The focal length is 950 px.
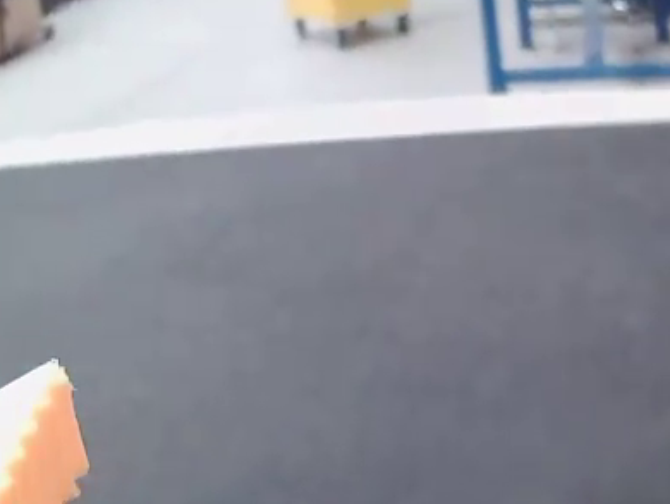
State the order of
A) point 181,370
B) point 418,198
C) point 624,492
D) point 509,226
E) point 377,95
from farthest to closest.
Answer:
point 377,95 → point 418,198 → point 509,226 → point 181,370 → point 624,492

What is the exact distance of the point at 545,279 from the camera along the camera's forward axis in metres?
0.656

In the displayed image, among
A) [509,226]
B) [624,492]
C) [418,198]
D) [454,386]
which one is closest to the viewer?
[624,492]

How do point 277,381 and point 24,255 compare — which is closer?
point 277,381

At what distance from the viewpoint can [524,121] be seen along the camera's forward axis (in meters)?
1.003

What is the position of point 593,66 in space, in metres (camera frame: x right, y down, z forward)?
(0.946, -0.688, 3.347)

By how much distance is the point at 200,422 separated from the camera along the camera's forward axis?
558 millimetres

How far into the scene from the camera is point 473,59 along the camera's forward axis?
4.254 metres

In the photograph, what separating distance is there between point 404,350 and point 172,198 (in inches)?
16.71

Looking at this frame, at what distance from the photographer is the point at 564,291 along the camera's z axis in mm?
635

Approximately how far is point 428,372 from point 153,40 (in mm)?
5552

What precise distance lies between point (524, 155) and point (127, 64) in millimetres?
4748

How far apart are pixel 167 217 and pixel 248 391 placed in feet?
1.166

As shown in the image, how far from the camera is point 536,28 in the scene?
4645 millimetres

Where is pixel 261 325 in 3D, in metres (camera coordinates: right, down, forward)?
(-0.051, 0.052, 0.660)

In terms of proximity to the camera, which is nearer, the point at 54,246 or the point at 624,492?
the point at 624,492

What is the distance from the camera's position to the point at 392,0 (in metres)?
4.906

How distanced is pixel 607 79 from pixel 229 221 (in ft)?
9.482

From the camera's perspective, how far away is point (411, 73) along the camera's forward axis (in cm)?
417.8

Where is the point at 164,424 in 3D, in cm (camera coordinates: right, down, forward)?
(-10.5, 10.4, 56.1)

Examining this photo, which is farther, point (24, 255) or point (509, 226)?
point (24, 255)

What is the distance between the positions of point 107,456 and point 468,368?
0.225 meters

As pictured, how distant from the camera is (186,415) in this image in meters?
0.568
